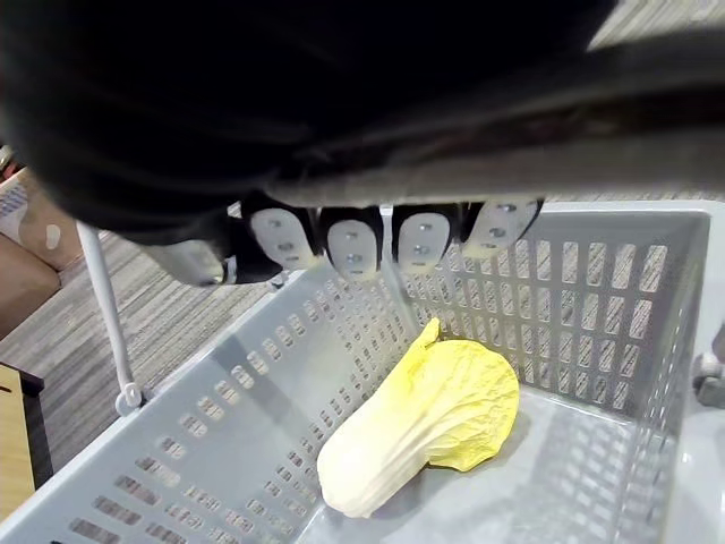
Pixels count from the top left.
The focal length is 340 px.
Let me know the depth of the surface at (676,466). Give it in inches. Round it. 4 inches
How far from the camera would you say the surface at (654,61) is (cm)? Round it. 3 centimetres
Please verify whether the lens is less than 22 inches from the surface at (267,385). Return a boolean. true
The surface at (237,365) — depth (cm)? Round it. 23 centimetres
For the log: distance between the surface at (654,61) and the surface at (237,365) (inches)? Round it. 9 inches
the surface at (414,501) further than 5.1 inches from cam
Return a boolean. true
